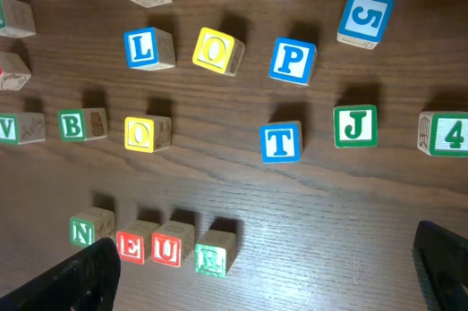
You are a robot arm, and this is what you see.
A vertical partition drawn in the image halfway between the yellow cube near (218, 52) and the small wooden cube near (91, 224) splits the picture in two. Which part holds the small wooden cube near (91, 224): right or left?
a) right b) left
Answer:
b) left
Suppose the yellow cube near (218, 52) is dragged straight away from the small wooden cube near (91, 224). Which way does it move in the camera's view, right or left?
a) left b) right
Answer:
b) right
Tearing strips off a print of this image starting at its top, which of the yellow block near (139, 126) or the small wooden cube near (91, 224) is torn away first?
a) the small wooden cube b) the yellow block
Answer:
b) the yellow block
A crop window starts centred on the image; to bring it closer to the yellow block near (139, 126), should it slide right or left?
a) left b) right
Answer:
a) left
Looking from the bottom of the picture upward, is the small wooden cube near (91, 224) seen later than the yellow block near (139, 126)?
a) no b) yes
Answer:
a) no
